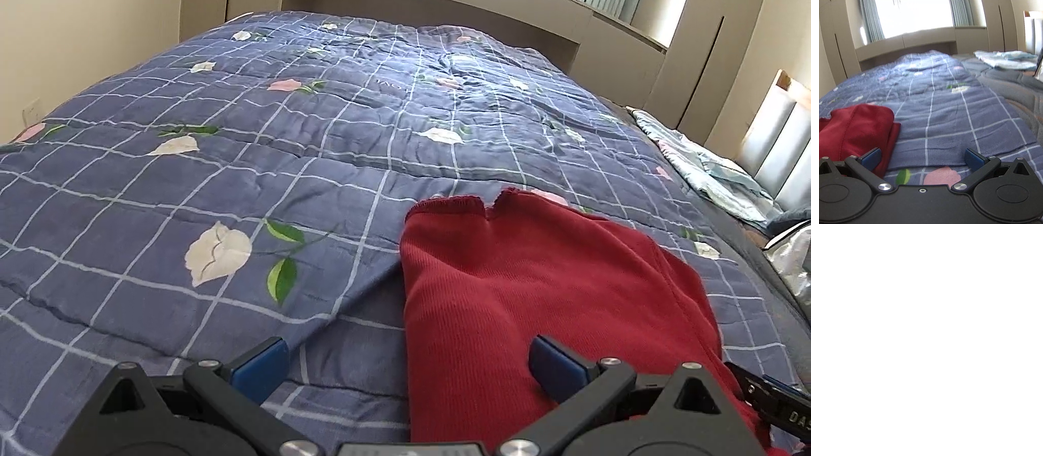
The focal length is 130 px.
How far from the camera would you say the grey blanket at <1025, 96> is?
(A) 14.3 cm (B) 30.7 cm
(B) 30.7 cm
Checking: how far is the garment at <852, 131> from the quilt at <947, 124>?
(A) 9.6 cm (B) 14.4 cm
(B) 14.4 cm
In this picture, how far from the camera is the garment at <852, 131>?
(A) 7.6 cm (B) 15.6 cm
(B) 15.6 cm
